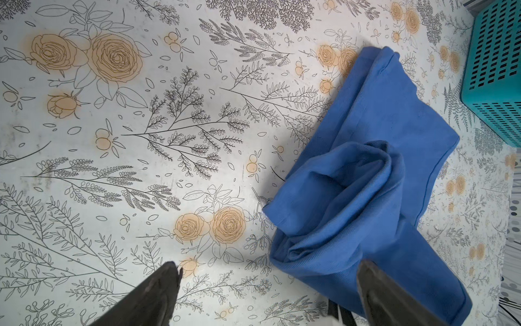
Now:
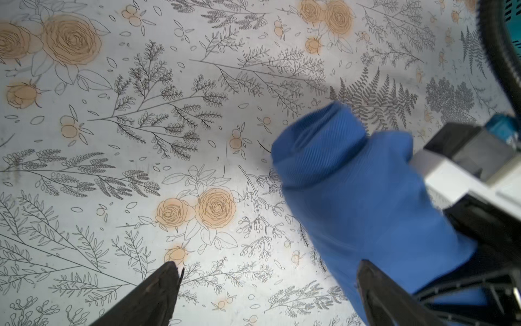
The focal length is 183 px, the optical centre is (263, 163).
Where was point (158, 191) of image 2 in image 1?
[178, 205]
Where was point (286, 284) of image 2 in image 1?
[282, 298]
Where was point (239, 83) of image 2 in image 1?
[261, 113]
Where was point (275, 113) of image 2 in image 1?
[288, 143]
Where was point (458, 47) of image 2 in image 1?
[441, 100]
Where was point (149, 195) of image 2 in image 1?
[170, 209]
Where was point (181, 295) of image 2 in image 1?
[188, 303]
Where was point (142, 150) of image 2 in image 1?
[168, 167]
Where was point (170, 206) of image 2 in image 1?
[188, 221]
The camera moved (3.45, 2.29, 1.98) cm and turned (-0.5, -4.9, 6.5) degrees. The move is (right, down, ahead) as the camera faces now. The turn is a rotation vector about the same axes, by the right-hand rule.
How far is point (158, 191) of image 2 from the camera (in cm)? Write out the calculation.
Match in image 1: (178, 205)
Lens distortion: small
Corrected for the turn = (178, 205) rotated by (0.5, 4.9, -6.5) degrees = (201, 210)
Parallax in x = 201 − 158 = 43 px
Pixels from centre = 201 − 263 = -62 px
Depth = (focal length × move right − pixels from centre × move ahead) ÷ parallax = (183 × 3.45 − (-62) × 1.98) ÷ 43 = (631.35 − (-122.76)) ÷ 43 = 754.11 ÷ 43 = 17.5 cm
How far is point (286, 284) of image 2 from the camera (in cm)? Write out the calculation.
Match in image 1: (282, 298)
Lens distortion: small, but non-square pixels can throw off triangulation
Estimated depth ≈ 20.8 cm
